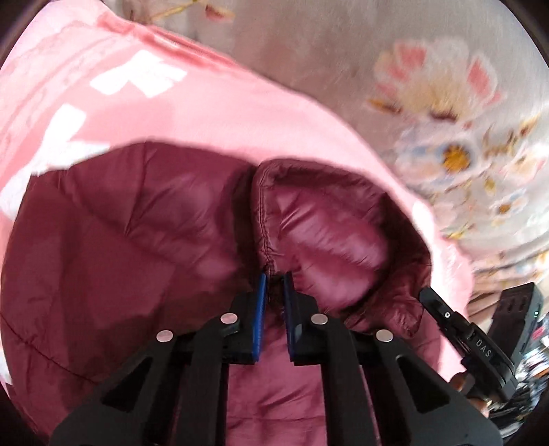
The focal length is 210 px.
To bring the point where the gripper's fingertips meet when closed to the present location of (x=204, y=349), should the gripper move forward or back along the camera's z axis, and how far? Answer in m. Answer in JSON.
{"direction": "back", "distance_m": 0.073}

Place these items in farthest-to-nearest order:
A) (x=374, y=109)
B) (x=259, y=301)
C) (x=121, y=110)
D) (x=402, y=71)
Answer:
(x=374, y=109), (x=402, y=71), (x=121, y=110), (x=259, y=301)

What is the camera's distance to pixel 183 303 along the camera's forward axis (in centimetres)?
11.1

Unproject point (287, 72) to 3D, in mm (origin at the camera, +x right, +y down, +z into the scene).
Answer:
(18, -205, 235)

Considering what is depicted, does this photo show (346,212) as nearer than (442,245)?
Yes

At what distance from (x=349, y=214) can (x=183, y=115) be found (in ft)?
0.65

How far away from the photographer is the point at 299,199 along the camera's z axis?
189 mm

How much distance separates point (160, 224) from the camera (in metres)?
0.12

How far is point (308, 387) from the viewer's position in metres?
0.12

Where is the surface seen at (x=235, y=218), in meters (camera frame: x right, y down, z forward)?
(-0.028, -0.003, 0.149)

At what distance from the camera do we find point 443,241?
1.613ft

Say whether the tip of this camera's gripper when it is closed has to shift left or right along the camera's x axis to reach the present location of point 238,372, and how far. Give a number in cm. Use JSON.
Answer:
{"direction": "left", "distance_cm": 2.3}

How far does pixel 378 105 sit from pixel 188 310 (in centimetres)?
33.0

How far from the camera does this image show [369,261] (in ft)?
0.71

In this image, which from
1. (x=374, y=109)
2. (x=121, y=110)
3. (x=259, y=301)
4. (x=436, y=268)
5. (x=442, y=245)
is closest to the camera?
(x=259, y=301)

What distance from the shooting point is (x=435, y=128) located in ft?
0.78

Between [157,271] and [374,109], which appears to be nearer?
[157,271]

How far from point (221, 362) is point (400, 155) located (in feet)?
1.36

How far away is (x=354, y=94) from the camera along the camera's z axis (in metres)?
0.24

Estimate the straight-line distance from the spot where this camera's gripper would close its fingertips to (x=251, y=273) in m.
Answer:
0.02

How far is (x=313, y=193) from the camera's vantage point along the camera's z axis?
0.20m

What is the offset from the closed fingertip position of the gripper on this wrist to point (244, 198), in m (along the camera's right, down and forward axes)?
(-0.022, -0.053, 0.025)

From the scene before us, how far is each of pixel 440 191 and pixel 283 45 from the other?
0.45 meters

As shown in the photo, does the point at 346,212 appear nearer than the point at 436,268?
Yes

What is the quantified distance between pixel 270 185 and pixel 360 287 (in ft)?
0.46

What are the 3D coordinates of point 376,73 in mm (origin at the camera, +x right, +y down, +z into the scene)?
(130, -189, 195)
